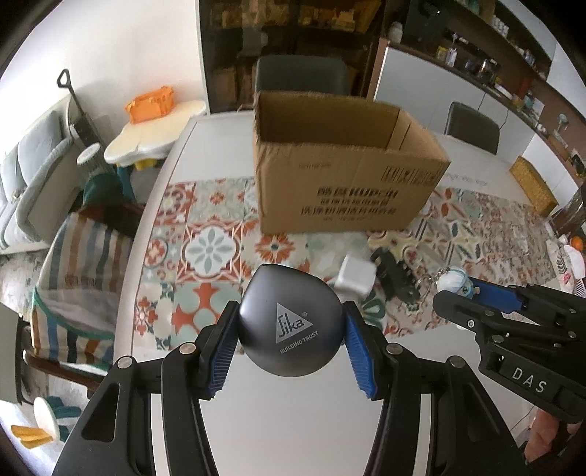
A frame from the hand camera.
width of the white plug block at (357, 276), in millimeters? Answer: 45mm
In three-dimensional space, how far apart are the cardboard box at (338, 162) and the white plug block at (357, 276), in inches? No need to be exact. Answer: 5in
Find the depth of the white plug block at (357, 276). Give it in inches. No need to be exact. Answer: 10in
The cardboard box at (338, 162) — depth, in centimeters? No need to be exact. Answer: 21cm
